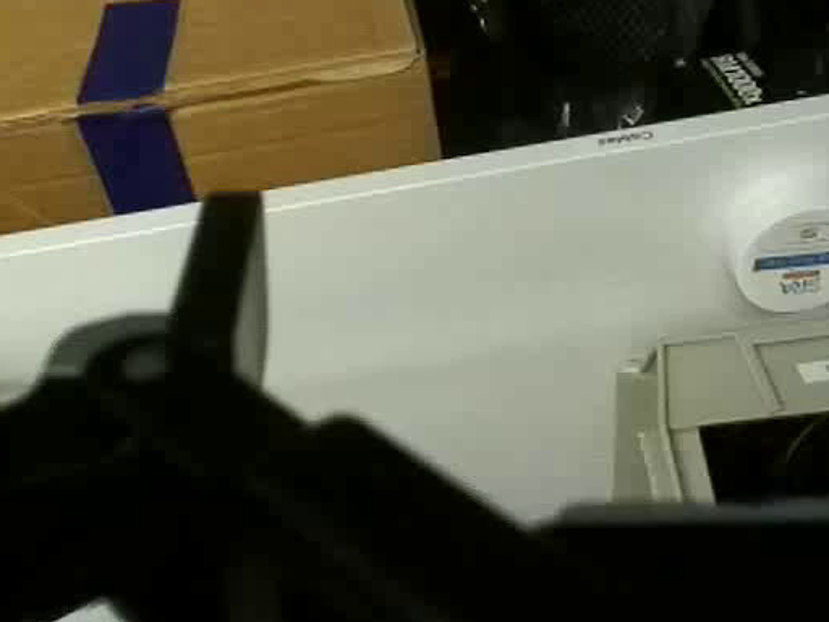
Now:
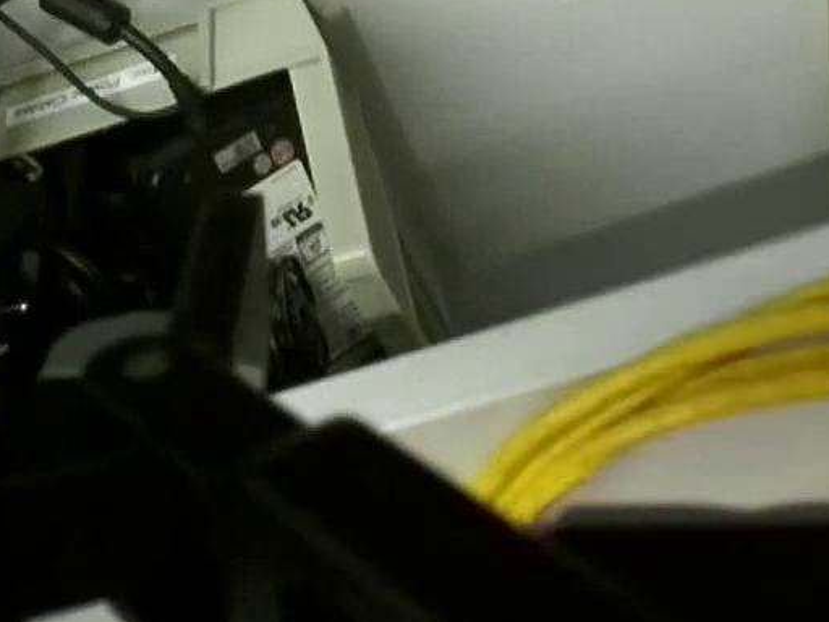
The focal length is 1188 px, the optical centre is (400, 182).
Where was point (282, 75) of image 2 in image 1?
hidden
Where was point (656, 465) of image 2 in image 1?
out of view
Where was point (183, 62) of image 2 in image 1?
hidden
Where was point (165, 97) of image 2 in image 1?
hidden
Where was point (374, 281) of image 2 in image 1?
out of view
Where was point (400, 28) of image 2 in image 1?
hidden
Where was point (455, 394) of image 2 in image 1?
out of view
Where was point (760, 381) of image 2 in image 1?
out of view
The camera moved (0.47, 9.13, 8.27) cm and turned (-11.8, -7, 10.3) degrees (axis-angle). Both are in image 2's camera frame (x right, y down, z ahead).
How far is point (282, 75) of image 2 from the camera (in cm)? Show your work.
Match in image 1: hidden, so can't triangulate
Depth by eye ≈ 53.0 cm
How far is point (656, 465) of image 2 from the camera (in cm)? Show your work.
Match in image 1: out of view, so can't triangulate
Depth by eye ≈ 26.9 cm
